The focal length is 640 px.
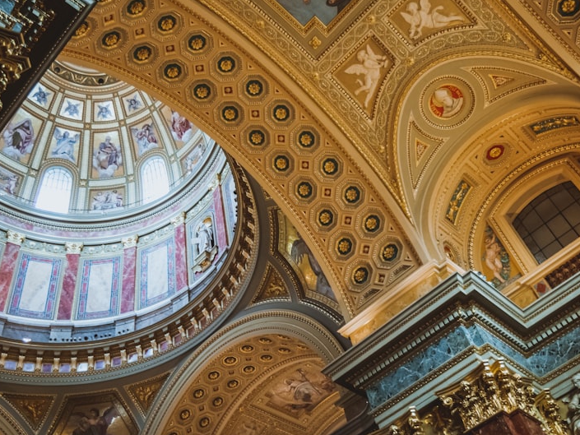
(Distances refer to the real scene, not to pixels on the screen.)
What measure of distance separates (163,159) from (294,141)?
953cm

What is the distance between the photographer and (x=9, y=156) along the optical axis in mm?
19122

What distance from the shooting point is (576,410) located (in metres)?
7.77

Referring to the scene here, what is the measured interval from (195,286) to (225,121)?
20.1ft

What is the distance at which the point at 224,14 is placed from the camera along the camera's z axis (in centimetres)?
975

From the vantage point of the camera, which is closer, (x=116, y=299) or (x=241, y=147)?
(x=241, y=147)

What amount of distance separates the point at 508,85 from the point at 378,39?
6.82ft

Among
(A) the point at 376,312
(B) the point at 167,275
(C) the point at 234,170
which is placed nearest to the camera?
(A) the point at 376,312

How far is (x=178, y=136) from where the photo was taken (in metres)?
19.3

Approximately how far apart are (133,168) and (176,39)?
35.2 ft

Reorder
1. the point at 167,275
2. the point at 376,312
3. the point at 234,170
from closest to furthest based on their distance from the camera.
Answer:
the point at 376,312 → the point at 234,170 → the point at 167,275

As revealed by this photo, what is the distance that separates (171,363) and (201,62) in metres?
7.73

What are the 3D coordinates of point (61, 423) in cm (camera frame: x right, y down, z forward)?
(-549, 494, 1498)

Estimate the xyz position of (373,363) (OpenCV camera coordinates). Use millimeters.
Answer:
(1152, 2028, 8928)

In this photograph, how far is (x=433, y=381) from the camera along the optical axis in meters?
8.09

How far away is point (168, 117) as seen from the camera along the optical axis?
1976 cm

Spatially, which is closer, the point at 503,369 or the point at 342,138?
the point at 503,369

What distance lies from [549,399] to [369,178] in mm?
4285

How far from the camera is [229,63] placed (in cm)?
1033

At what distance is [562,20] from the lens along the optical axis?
8599 millimetres

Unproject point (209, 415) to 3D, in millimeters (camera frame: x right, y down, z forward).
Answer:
(-1903, 4677, 14902)

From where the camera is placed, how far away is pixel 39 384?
14.9 metres
